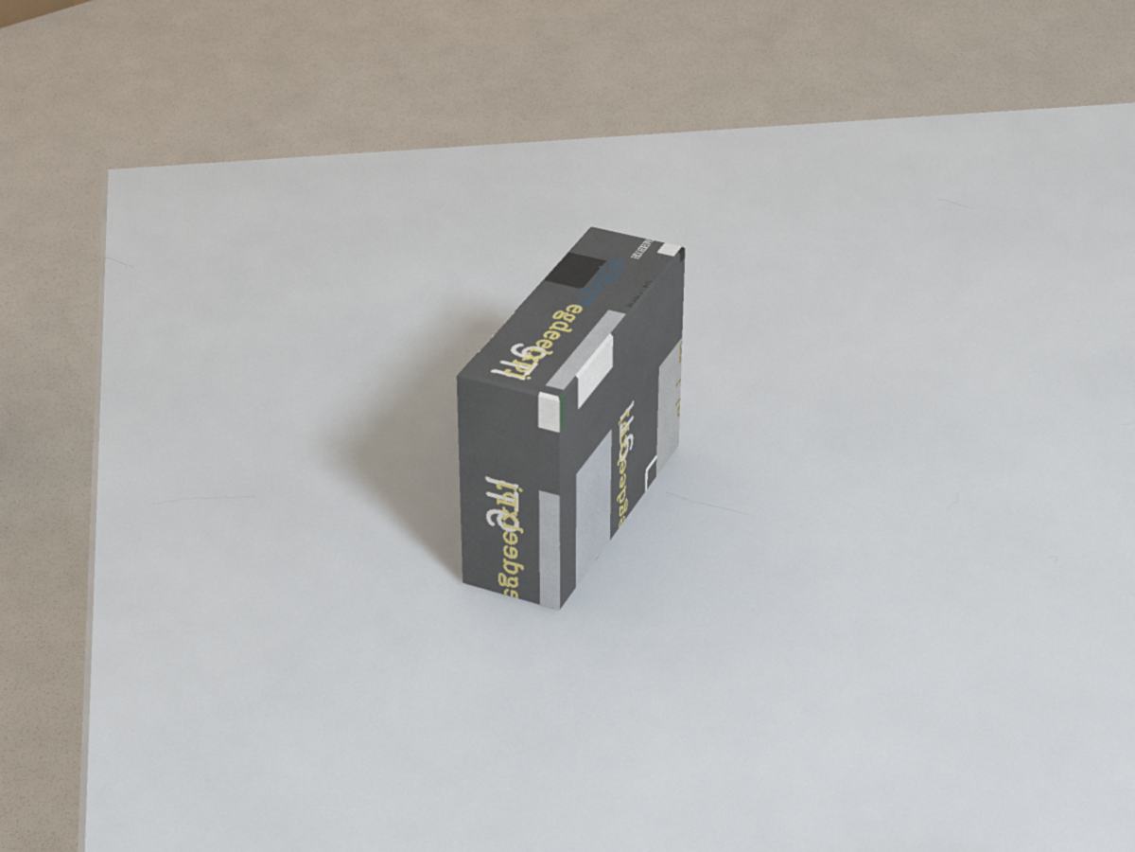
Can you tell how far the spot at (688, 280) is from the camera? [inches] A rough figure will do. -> 31 inches
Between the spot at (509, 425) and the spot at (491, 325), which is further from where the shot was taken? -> the spot at (491, 325)
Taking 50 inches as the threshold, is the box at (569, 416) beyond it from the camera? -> nope
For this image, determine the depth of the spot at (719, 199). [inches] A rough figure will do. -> 32 inches
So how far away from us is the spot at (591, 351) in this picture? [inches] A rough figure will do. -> 24 inches
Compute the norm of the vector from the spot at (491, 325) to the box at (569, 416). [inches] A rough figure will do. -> 6 inches
